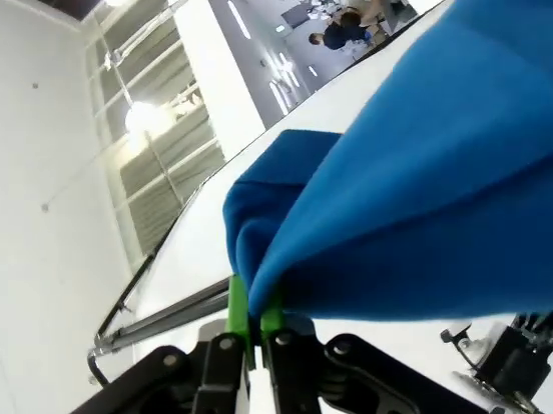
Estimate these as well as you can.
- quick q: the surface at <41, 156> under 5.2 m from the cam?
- yes
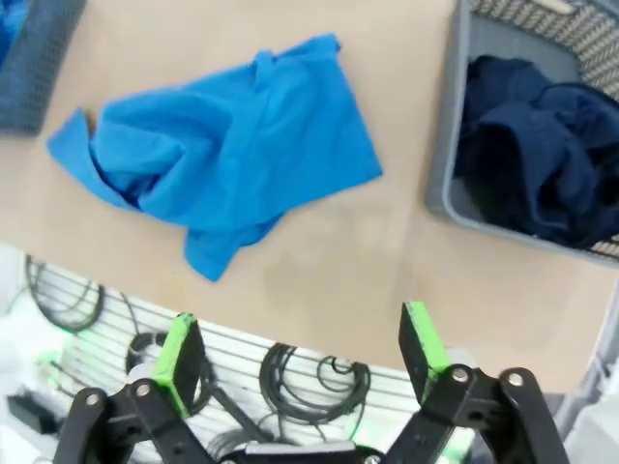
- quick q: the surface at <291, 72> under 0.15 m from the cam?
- no
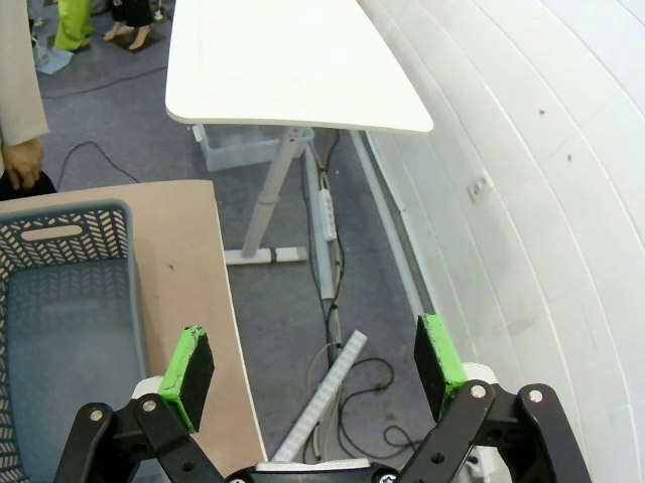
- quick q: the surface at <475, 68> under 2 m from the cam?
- yes
